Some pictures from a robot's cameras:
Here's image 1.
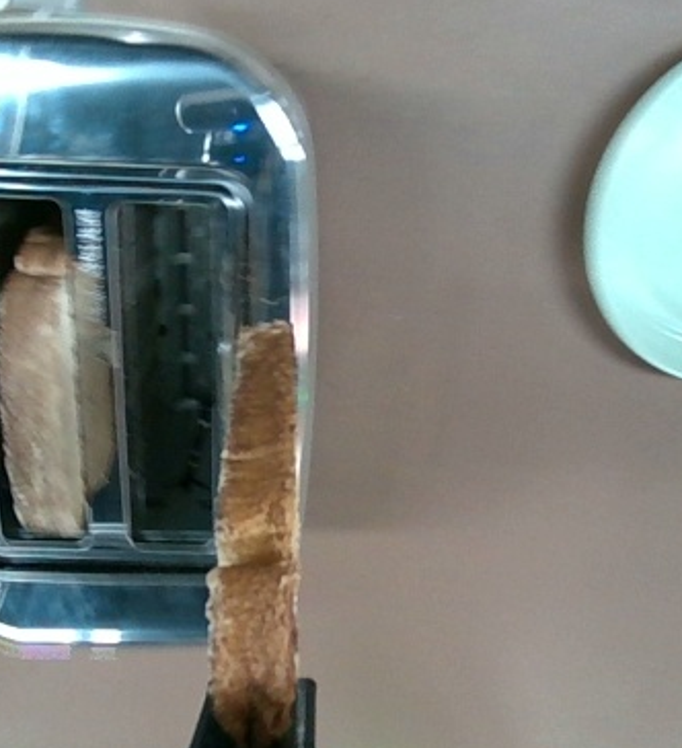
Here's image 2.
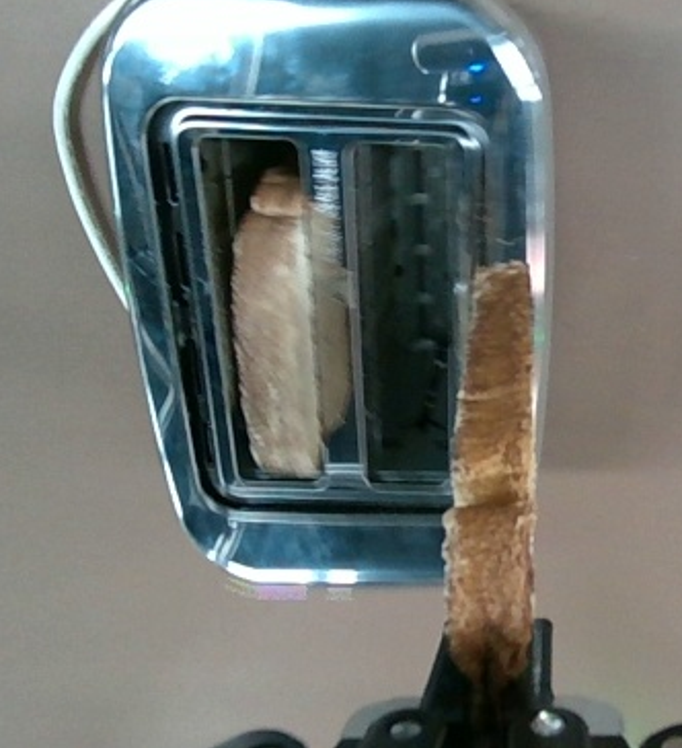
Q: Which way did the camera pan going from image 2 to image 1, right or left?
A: Right.
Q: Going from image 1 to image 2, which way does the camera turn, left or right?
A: Left.
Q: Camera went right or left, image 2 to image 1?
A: Right.
